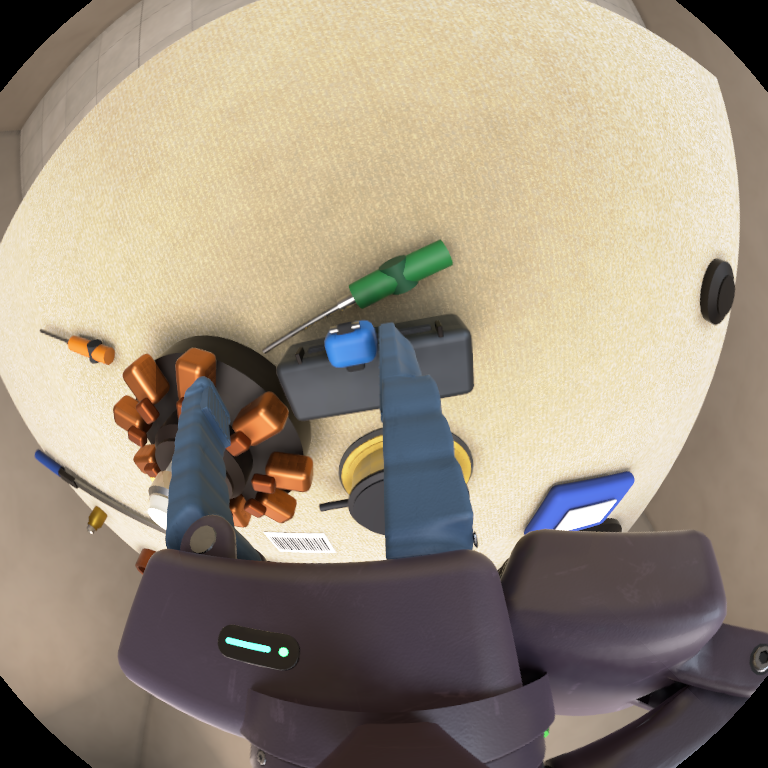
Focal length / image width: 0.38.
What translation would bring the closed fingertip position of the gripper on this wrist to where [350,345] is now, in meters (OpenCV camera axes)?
(-0.021, -0.002, -0.003)

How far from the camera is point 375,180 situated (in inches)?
8.22

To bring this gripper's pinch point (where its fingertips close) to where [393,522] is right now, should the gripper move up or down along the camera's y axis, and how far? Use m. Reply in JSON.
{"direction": "down", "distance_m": 0.057}

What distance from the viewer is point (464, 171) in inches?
7.97

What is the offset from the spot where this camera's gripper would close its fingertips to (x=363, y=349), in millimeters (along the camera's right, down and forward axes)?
(-13, 0, -1)

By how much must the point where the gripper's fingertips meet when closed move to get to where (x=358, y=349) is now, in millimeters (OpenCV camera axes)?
(-16, 0, -2)

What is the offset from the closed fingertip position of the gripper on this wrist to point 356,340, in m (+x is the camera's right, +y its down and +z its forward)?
(-0.017, -0.005, -0.004)

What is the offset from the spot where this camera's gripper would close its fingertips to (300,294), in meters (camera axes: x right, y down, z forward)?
(-0.080, -0.063, 0.070)

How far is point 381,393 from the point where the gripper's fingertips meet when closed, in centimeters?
7.9

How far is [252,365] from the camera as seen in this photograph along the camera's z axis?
27.4 centimetres

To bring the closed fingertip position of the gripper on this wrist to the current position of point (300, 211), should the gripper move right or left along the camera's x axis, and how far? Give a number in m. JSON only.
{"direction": "left", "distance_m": 0.074}

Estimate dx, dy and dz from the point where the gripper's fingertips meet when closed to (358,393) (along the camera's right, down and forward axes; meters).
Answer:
(-0.020, 0.031, 0.040)

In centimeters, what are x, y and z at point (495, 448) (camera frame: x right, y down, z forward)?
(15.3, 8.8, 37.2)

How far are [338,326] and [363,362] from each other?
1.19 inches

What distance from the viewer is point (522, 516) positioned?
474 mm

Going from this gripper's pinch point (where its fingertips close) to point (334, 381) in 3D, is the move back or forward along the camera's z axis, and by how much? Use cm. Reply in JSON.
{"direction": "forward", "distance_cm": 3.4}

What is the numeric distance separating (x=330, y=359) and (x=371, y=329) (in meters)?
0.035

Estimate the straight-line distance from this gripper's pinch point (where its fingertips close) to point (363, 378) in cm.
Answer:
4.1

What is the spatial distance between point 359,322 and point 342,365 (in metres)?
0.032

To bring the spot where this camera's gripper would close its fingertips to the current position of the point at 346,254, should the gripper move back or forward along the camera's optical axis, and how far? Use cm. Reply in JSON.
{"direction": "forward", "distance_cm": 5.2}
